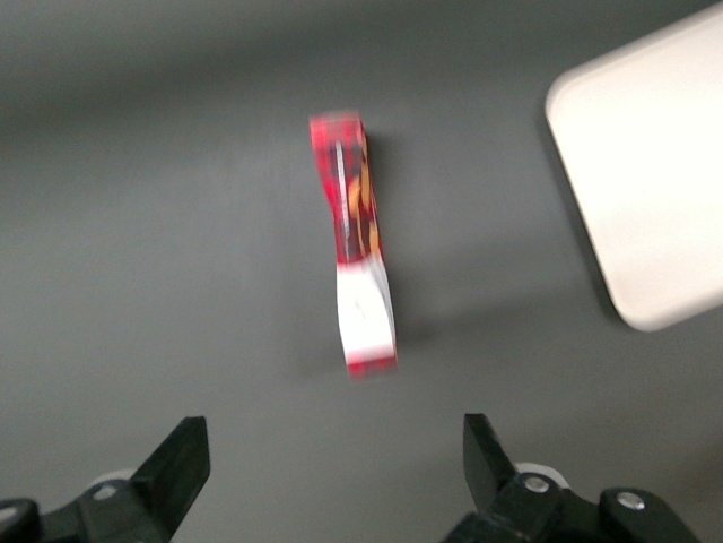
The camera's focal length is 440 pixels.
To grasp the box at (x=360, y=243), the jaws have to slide right.
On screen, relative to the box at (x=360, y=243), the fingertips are lower.
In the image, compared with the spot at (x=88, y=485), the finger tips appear higher.
